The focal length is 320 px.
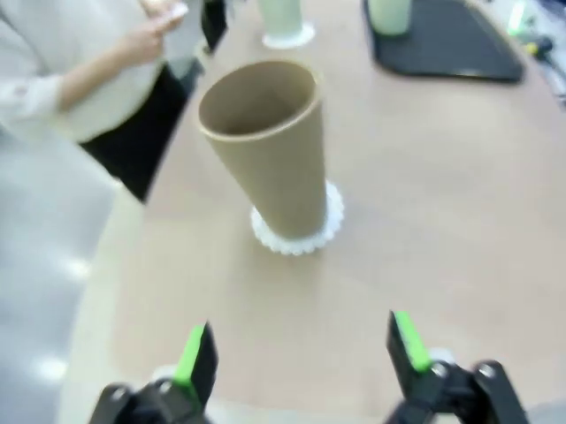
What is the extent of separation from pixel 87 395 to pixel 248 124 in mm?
1515

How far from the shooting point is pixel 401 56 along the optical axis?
43.9cm

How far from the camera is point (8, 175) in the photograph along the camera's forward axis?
4.452 feet

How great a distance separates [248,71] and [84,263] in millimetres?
1715

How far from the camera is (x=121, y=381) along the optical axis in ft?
0.93

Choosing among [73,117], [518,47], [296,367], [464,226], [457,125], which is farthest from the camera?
[73,117]

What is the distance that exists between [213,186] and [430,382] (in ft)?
1.11

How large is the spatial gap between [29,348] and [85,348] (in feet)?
1.09

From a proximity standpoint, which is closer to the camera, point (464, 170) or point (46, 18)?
point (464, 170)

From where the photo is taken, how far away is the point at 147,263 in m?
0.35

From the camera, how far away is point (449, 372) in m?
0.09

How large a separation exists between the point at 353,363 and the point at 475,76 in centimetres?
42.0

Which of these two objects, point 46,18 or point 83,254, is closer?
point 46,18

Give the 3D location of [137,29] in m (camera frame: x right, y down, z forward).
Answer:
(-0.267, -0.346, 0.481)

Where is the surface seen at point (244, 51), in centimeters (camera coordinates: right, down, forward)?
(-7.0, -30.2, 53.4)

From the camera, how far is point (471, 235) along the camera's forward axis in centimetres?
28.2

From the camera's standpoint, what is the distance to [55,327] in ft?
4.20

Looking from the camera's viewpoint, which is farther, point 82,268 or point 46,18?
point 82,268

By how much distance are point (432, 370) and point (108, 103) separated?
67.7 centimetres

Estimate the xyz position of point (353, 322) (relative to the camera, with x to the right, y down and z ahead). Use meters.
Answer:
(0.062, 0.093, 0.270)

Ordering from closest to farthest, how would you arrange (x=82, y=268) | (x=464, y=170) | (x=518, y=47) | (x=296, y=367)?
(x=296, y=367)
(x=464, y=170)
(x=518, y=47)
(x=82, y=268)

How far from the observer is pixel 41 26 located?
373 millimetres

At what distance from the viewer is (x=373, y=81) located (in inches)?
16.51
